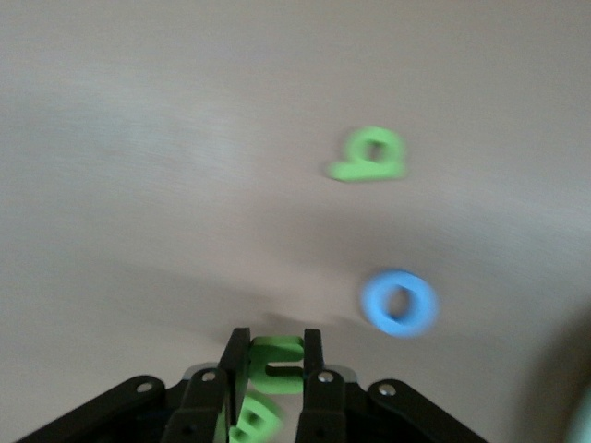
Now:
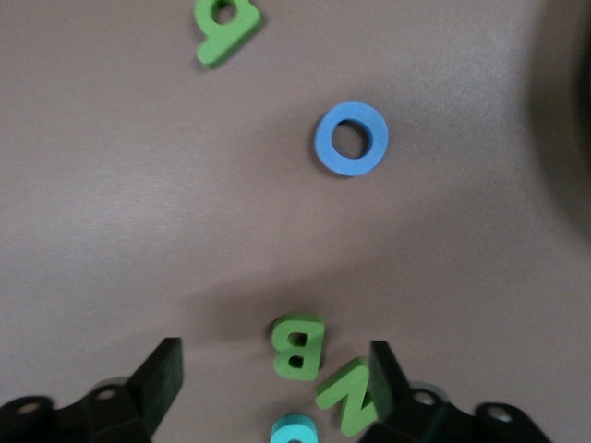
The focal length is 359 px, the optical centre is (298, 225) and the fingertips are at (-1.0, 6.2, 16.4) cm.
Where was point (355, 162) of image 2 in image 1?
[394, 324]
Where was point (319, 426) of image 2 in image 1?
out of view
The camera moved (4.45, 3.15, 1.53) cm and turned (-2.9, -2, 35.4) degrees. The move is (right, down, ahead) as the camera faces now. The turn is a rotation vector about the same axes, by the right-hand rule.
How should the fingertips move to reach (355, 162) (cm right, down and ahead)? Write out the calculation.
In image 1: (394, 324)
Lens distortion: small
Without the rotation = (394, 324) rotated by (2.9, 2, -35.4) degrees = (441, 229)
Parallax in x = 441 - 355 = 86 px
Pixels from centre = 441 - 298 = 143 px
Depth = (focal length × move right - pixels from centre × move ahead) / parallax = (359 × 4.45 - 143 × 1.53) / 86 = (1597.55 - 218.79) / 86 = 1378.76 / 86 = 16.0 cm
Right of the camera = (x - centre x) × depth / focal length = (355 - 298) × 16.0 / 359 = 2.5 cm
Down from the camera = (y - centre y) × depth / focal length = (162 - 225) × 16.0 / 359 = -2.8 cm
Offset = (right, down, depth) - fingertips = (2.5, -2.8, 16.0) - (-1.0, 6.2, 16.4) = (3.5, -9.0, -0.4) cm
Would closing now pinch that exact spot? no
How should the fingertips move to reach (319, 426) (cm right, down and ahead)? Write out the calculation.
In image 1: out of view, so can't triangulate
Depth by eye ≈ 19.0 cm
Right of the camera ≈ 1.1 cm
Down from the camera ≈ 10.8 cm
Offset = (right, down, depth) - fingertips = (1.1, 10.8, 19.0) - (-1.0, 6.2, 16.4) = (2.1, 4.6, 2.6) cm
Would closing now pinch that exact spot? no
